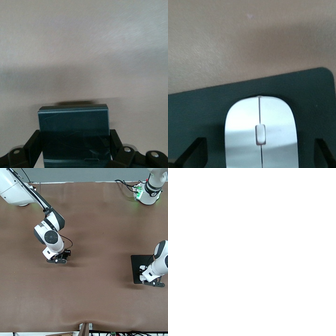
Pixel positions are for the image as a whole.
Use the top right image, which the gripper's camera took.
Could you tell me how far to the left or right the mouse at (x=261, y=141) is from the fingers, in cm? -> Close to 0.2 centimetres right.
Self-check: in my camera frame, up or down to aim at the mouse at (x=261, y=141)? -> It has to go up to point at the mouse at (x=261, y=141).
